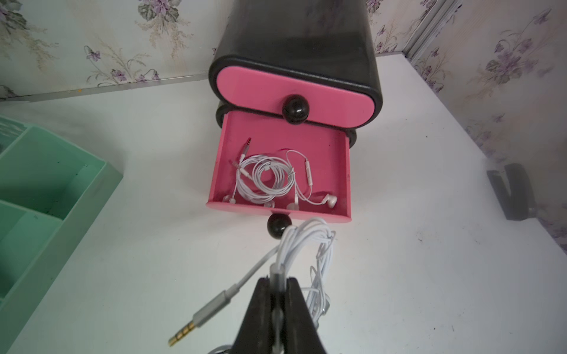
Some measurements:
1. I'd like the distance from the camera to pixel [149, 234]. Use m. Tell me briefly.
About 0.285m from the camera.
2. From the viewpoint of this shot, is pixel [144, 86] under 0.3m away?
No.
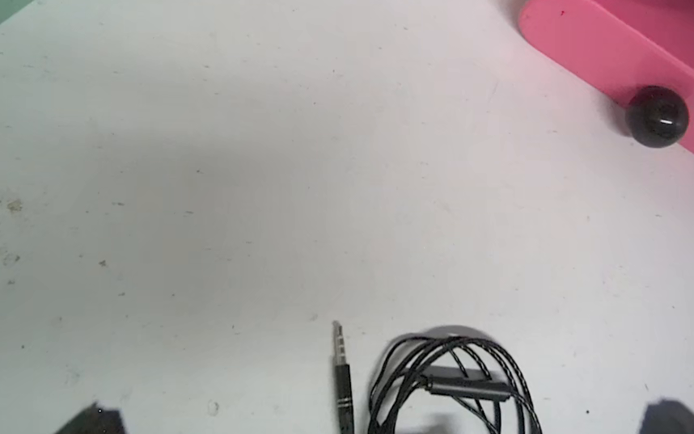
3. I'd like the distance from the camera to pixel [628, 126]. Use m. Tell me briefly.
About 0.286m from the camera.
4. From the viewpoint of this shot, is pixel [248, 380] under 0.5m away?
Yes.
